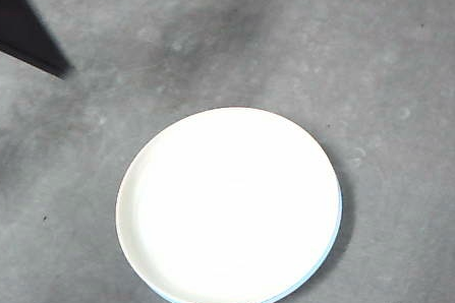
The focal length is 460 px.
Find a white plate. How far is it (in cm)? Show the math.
Pixel: (230, 208)
Edges: (151, 288), (307, 132)
Span in pixels = √((307 - 151)² + (288 - 132)²) = 221 px
Physical span ≈ 20.2 cm
Depth = focal length · physical span / span in pixels = 460 · 20.2 / 221 = 42.0 cm
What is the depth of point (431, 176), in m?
0.41
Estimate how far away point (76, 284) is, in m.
0.44
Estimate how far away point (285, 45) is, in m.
0.53
